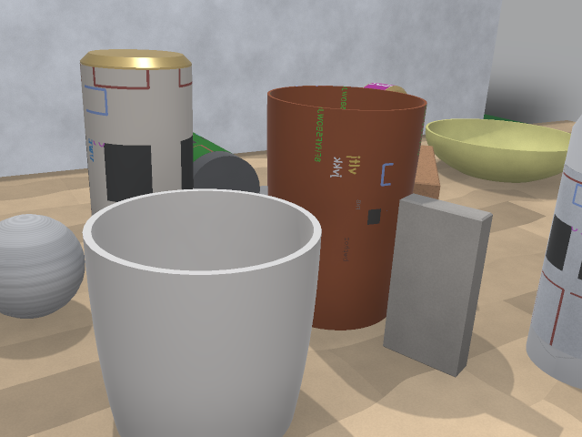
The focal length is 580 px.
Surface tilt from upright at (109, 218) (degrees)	0
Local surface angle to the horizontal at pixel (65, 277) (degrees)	89
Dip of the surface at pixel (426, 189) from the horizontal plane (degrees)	89
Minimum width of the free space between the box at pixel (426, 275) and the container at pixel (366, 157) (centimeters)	1
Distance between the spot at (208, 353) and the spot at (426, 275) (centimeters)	12
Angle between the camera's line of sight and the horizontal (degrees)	20
